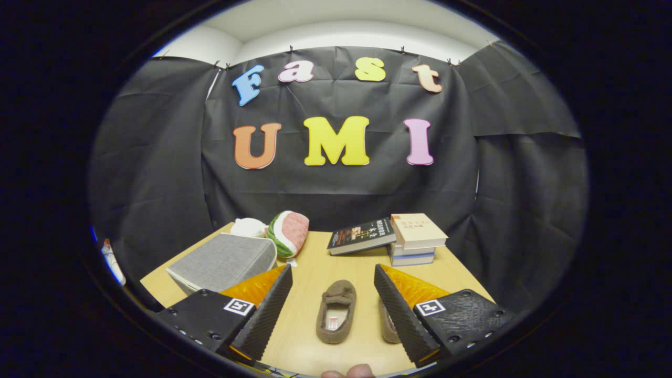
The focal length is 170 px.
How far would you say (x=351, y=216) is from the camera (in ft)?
3.090

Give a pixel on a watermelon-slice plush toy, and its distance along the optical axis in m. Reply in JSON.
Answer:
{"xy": [288, 233], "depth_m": 0.591}

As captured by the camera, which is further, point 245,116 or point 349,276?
point 245,116

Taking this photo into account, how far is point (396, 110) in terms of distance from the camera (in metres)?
0.828

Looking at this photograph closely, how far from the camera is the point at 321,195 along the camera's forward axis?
92.8cm

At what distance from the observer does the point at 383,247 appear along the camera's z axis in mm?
647

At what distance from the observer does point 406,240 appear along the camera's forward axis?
49.7cm

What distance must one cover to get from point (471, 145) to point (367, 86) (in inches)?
30.89

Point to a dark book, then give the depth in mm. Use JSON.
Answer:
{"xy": [362, 235], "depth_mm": 619}

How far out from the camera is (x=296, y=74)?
2.585ft

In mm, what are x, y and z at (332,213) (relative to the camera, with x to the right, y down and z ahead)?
(-47, 141, 942)

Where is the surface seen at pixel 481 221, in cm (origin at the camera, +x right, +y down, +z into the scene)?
(88.4, 21.1, 77.0)

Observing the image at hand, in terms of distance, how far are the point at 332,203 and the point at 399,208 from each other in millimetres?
385

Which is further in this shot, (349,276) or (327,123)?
(327,123)

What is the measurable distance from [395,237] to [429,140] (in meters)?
0.669

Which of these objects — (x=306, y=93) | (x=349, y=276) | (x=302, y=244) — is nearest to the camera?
(x=349, y=276)

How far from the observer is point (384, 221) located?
0.667m

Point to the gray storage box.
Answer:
[223, 262]

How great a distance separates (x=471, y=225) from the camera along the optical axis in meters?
0.865

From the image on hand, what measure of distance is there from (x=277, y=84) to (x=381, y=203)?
107.7 centimetres
